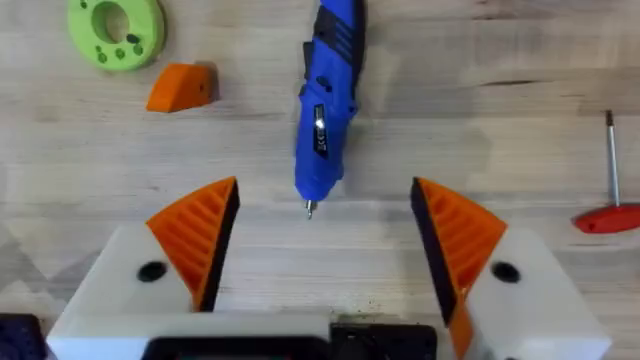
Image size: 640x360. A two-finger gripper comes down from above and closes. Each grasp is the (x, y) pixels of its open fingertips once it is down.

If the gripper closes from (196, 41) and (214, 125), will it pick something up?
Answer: No

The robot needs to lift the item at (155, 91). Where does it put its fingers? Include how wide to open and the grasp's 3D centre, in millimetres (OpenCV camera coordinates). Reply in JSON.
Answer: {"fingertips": [[137, 88], [214, 91]], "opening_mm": 70, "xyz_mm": [-130, -74, 321]}

